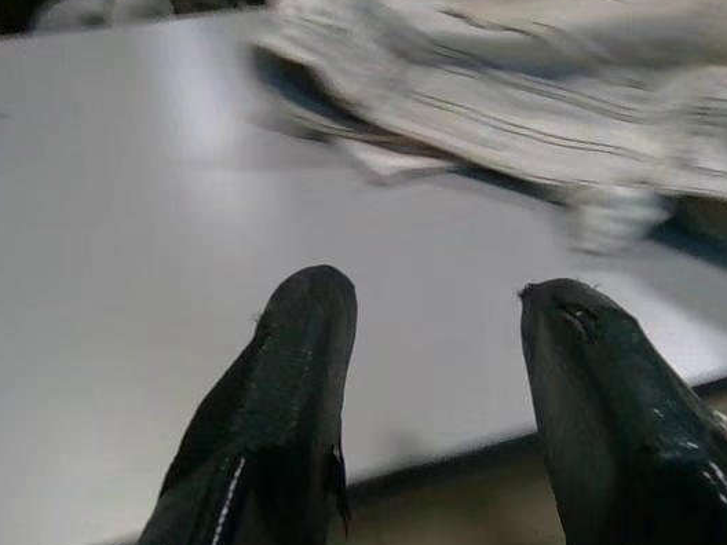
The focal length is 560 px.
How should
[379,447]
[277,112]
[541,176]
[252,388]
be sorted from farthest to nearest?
[277,112], [541,176], [379,447], [252,388]

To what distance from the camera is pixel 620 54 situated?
0.321 meters

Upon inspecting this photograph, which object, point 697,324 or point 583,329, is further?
point 697,324

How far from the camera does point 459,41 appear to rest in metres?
0.336

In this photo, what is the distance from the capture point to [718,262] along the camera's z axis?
0.804 feet

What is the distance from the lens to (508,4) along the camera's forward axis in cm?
37.0

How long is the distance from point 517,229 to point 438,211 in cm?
4.3

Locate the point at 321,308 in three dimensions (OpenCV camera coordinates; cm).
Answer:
(-0.6, 0.5, 8.0)

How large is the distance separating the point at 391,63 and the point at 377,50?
0.013m

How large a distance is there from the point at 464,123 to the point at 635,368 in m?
0.278

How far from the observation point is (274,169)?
0.345 metres

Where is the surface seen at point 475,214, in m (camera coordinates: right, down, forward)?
(0.059, -0.031, 0.290)

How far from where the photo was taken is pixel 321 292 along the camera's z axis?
8.6cm

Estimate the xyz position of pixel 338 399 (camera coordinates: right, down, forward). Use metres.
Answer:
(-0.003, 0.017, 0.078)

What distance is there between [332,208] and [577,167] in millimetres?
130

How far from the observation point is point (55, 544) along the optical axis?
171mm

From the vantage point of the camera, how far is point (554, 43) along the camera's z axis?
12.70 inches

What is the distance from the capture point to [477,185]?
1.021 ft

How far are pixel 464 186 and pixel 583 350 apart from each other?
24.9 cm

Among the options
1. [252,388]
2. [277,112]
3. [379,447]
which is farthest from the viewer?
[277,112]

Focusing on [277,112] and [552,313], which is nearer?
[552,313]

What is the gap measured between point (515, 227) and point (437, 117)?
0.094 meters

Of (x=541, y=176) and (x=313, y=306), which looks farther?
(x=541, y=176)
